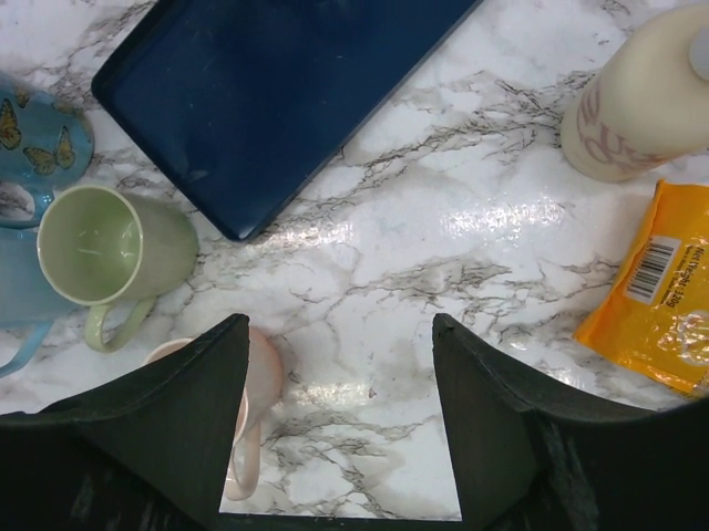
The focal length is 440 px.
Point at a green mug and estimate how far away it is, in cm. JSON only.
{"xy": [112, 246], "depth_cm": 37.7}
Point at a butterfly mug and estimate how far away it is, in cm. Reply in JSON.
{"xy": [45, 133], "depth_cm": 35.2}
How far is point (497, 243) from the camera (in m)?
0.355
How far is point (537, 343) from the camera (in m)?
0.350
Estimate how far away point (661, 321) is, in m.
0.286
